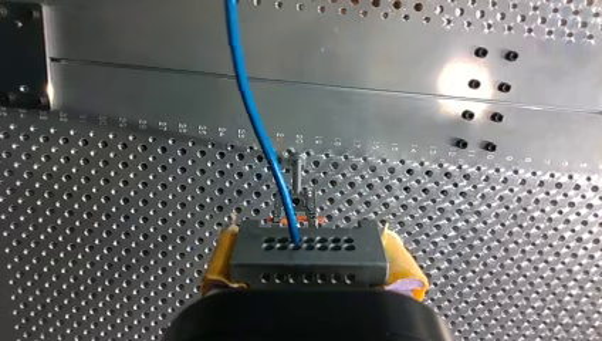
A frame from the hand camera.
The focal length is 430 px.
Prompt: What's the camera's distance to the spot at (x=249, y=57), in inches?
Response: 16.4 in

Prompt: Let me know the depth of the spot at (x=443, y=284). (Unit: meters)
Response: 0.493 m

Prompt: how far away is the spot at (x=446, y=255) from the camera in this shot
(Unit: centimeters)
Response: 48.2 cm

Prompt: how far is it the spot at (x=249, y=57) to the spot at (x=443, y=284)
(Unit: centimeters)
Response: 33.0 cm

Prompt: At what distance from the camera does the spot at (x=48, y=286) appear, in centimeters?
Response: 49.2 cm

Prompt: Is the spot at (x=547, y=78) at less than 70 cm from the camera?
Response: yep

